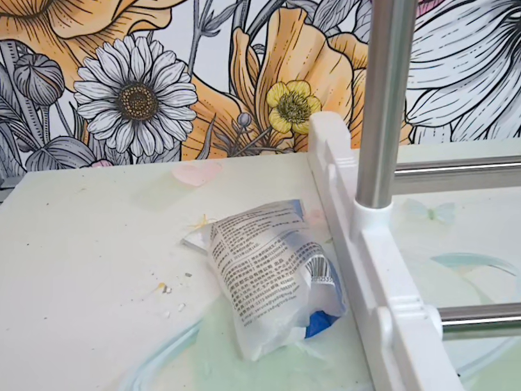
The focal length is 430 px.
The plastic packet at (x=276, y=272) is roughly 6.6 cm across.
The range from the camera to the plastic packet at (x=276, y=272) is 26.8 cm.
